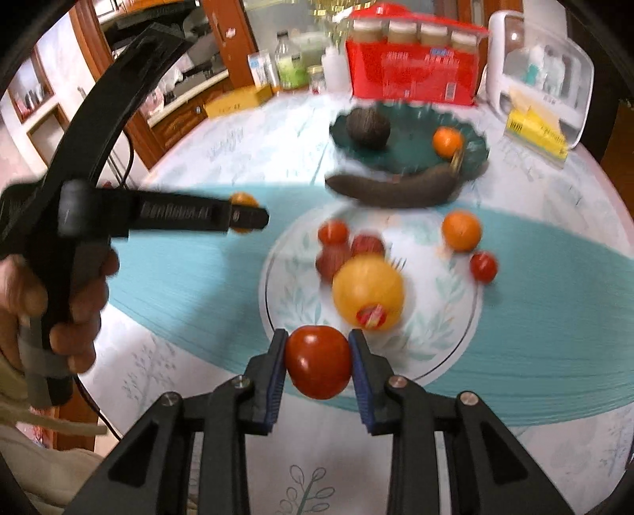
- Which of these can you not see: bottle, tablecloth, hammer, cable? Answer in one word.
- Hammer
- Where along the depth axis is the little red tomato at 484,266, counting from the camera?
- About 16.9 cm.
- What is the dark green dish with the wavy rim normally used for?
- Holding or serving food
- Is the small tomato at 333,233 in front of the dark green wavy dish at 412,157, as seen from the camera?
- Yep.
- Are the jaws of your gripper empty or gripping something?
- They are gripping a round red tomato.
